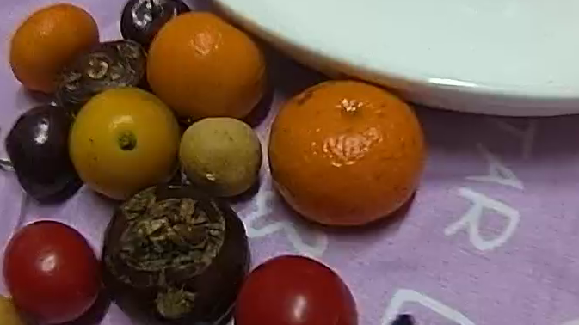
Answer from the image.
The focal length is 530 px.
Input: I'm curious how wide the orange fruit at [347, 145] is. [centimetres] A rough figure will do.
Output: Just about 4 centimetres.
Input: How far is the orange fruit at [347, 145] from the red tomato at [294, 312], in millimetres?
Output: roughly 47 millimetres
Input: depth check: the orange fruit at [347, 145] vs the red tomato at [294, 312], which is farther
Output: It's the orange fruit.
